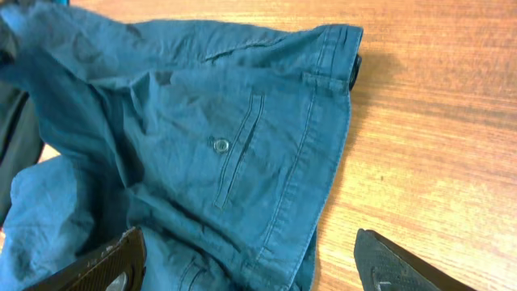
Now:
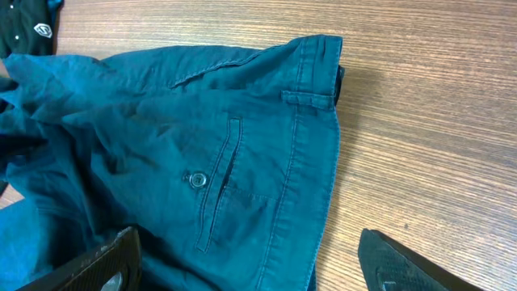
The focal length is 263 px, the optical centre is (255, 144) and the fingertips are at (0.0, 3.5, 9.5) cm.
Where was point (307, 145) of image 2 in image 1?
[320, 123]
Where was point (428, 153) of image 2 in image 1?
[425, 120]
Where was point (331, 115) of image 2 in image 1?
[345, 99]
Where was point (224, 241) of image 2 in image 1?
[239, 201]
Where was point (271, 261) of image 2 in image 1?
[278, 221]
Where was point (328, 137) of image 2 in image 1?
[340, 118]
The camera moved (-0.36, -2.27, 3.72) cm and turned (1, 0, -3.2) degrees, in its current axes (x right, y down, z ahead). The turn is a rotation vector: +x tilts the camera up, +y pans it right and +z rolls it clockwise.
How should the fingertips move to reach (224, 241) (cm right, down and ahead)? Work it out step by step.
In image 1: (239, 201)
Lens distortion: small
Without the rotation = (239, 201) rotated by (-1, 0, 3.2) degrees = (236, 205)
Parallax in y = 205 - 241 = -36 px
Pixels from centre = 205 - 144 = 61 px
Depth = (focal length · move down - pixels from centre · move ahead) / parallax = (263 · (-2.27) - 61 · 3.72) / (-36) = (-597.01 - 226.92) / (-36) = -823.93 / (-36) = 22.9 cm
Right of the camera = (x - centre x) · depth / focal length = (224 - 255) · 22.9 / 263 = -2.7 cm
Down from the camera = (y - centre y) · depth / focal length = (241 - 144) · 22.9 / 263 = 8.4 cm
Offset = (right, down, depth) - fingertips = (-2.7, 8.4, 22.9) - (0.0, 3.5, 9.5) = (-2.7, 4.9, 13.4) cm
If I closed now, would that point be between the fingertips? no
